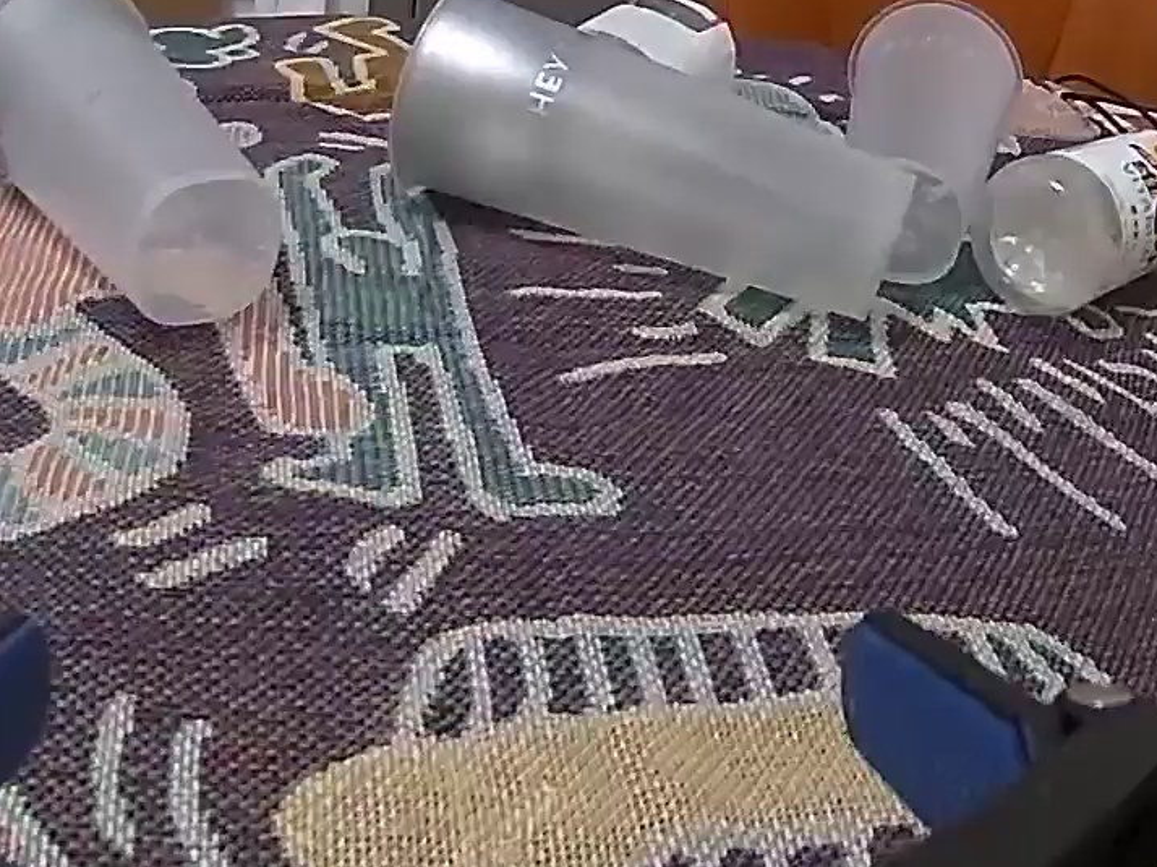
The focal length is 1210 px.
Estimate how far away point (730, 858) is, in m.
0.222
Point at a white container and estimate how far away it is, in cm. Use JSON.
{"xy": [1081, 222], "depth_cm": 40.2}
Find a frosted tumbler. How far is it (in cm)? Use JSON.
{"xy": [64, 89], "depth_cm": 38.0}
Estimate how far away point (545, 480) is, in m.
0.323
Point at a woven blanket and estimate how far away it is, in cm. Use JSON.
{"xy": [443, 587], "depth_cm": 28.5}
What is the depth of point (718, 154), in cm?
40.4
